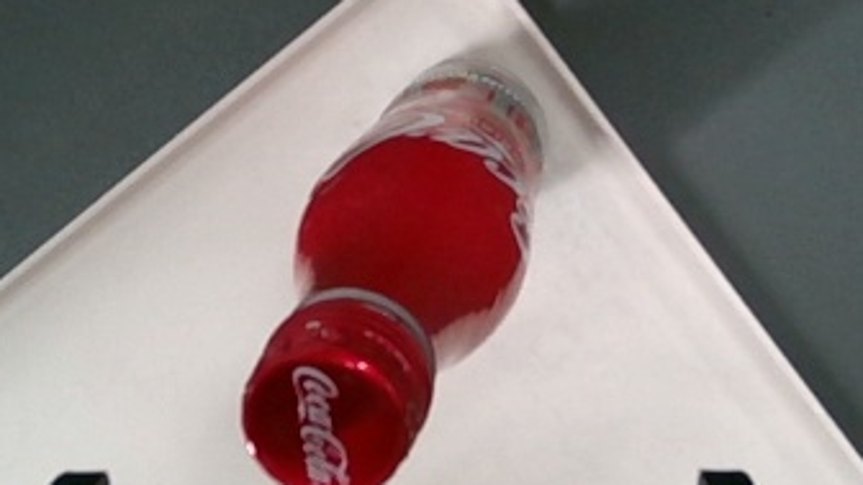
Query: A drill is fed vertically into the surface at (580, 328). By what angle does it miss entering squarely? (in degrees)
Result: 1
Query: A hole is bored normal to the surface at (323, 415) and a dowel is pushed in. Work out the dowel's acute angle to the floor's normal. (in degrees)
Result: 4
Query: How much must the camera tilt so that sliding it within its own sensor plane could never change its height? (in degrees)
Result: 20
